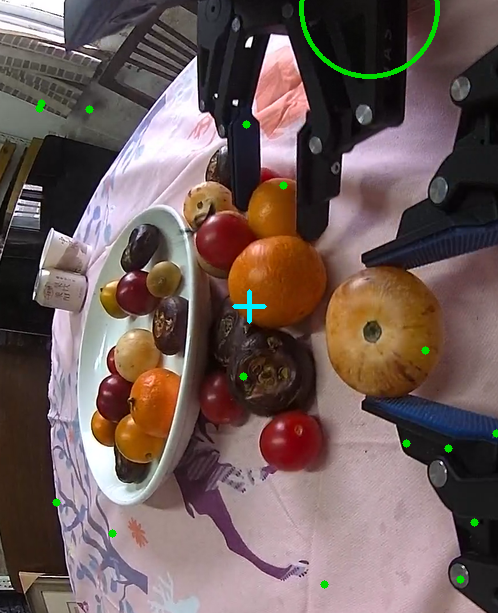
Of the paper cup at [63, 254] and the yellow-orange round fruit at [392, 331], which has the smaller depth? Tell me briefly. The yellow-orange round fruit.
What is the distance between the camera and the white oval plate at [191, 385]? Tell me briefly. It's about 7.6 inches away.
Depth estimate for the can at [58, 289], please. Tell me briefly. About 20.4 inches.
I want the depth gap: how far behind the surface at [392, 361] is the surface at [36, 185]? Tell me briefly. Around 45.6 inches deeper.
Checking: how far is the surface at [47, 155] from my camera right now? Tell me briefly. About 51.9 inches from the camera.
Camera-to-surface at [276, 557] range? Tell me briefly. 6.2 inches from the camera.
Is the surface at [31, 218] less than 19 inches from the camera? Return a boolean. False
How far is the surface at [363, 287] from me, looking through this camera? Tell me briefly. About 4.3 inches from the camera.
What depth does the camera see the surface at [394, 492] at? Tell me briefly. It's roughly 4.8 inches from the lens.
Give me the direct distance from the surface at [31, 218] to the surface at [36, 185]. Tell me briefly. Close to 7.0 inches.
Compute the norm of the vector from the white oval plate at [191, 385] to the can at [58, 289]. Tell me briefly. Straight line: 17.3 inches.
